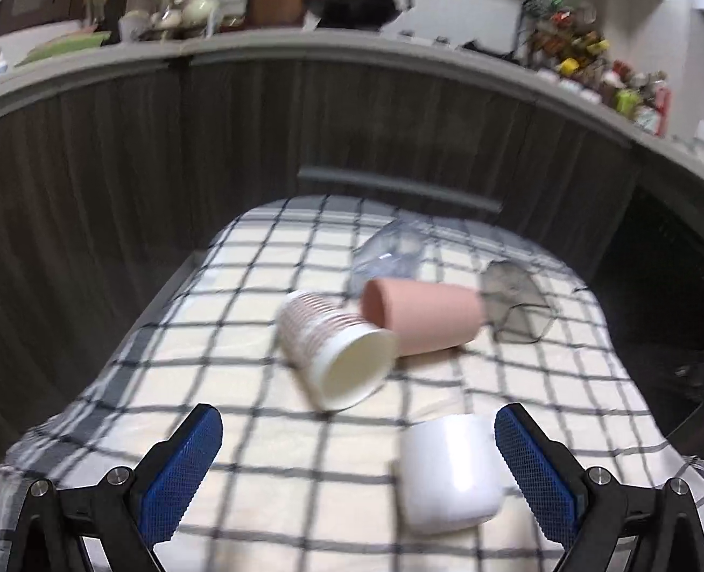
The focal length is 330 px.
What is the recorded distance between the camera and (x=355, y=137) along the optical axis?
0.81 m

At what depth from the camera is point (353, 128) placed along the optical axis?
2.609ft

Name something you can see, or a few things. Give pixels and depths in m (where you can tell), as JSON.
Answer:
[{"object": "smoky grey glass", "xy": [519, 300]}, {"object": "checked cloth", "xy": [255, 459], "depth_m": 0.206}, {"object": "white mug", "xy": [447, 472], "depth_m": 0.156}, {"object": "ribbed paper cup", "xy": [338, 351], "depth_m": 0.217}, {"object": "clear plastic cup", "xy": [389, 254]}, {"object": "pink cup", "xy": [424, 316], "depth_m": 0.272}]

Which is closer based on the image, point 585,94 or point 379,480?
point 379,480

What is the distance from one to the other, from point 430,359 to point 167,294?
37.16 inches

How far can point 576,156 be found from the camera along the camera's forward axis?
0.72 m

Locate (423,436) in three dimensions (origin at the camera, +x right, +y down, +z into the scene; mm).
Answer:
(42, 88, 177)

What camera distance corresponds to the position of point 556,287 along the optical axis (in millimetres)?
445

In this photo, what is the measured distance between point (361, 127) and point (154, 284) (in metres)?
0.74

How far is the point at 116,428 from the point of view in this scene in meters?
0.20

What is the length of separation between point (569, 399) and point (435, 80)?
74.9 centimetres

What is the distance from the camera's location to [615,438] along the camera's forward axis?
0.23 m

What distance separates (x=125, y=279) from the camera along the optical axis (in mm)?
731

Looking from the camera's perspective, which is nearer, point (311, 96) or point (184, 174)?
point (311, 96)

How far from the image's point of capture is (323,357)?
0.22 metres

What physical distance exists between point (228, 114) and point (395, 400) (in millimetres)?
875

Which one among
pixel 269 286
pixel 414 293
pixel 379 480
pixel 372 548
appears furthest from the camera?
pixel 269 286

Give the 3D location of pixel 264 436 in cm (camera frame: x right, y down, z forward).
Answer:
(-6.6, 11.1, 22.2)
